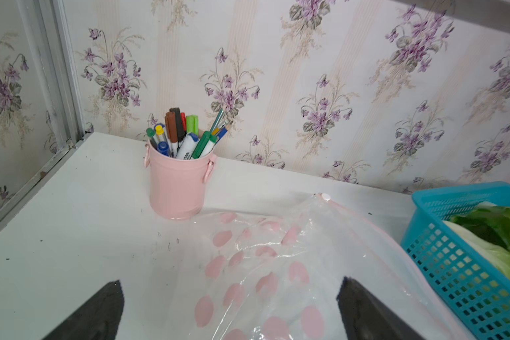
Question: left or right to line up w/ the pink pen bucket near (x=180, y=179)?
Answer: left

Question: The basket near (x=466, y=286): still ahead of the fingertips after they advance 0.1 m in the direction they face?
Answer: yep

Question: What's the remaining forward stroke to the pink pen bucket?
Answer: 0.202 m

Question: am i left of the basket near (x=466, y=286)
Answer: yep

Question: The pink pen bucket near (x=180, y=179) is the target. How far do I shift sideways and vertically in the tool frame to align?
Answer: left 0.071 m / down 0.065 m

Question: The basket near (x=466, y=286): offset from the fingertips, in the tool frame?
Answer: right 0.324 m / down 0.190 m / forward 0.141 m

